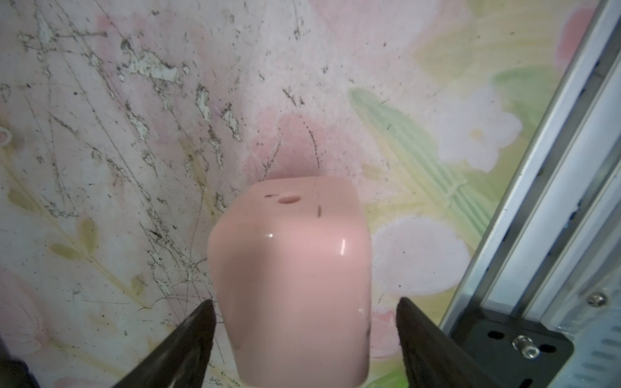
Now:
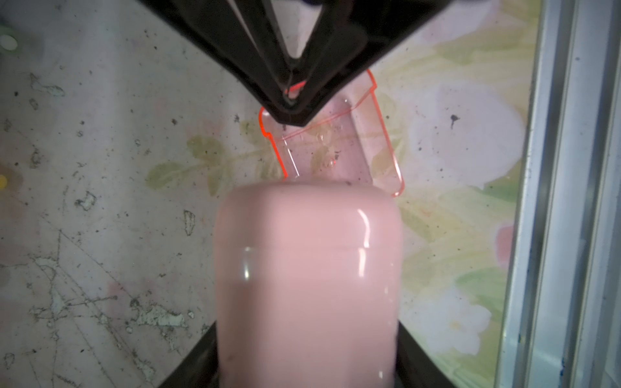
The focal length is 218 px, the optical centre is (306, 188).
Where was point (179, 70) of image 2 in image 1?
out of view
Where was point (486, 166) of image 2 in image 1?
out of view
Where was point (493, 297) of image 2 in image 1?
[532, 107]
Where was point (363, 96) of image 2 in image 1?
out of view
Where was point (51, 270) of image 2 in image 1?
out of view
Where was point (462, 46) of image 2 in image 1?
out of view
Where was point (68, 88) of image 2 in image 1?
out of view
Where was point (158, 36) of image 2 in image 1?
out of view
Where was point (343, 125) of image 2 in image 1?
out of view
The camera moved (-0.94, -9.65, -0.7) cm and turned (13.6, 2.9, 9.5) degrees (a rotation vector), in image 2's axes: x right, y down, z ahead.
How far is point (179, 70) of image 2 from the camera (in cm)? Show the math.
Match in image 1: out of view, so can't triangulate
Estimated depth ≈ 12.9 cm
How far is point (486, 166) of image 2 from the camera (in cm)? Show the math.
Match in image 1: out of view, so can't triangulate
Estimated depth ≈ 13.4 cm
